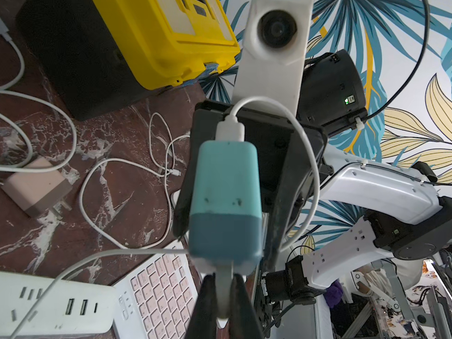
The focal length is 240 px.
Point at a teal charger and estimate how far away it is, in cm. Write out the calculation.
Pixel: (226, 207)
Endpoints: (225, 265), (228, 141)
Apparent size = √((228 - 225)² + (265 - 141)²) = 124 px
Actual size ≈ 4.6 cm
Depth = focal length × actual size / apparent size = 240 × 4.6 / 124 = 8.9 cm
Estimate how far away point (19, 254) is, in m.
0.22
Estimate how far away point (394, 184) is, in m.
0.31
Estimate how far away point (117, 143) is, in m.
0.37
